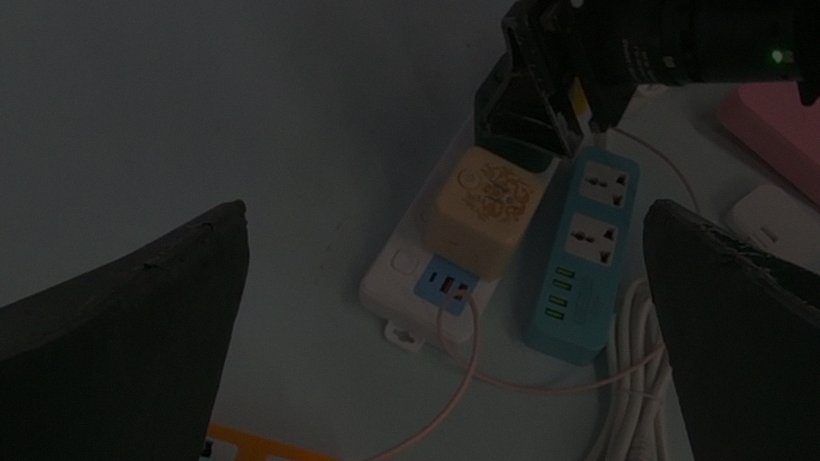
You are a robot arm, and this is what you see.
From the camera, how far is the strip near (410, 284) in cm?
About 43.2cm from the camera.
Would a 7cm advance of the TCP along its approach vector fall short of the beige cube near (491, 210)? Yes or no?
Yes.
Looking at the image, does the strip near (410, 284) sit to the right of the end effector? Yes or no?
No.
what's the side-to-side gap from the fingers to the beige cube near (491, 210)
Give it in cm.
Just about 2.6cm to the right.
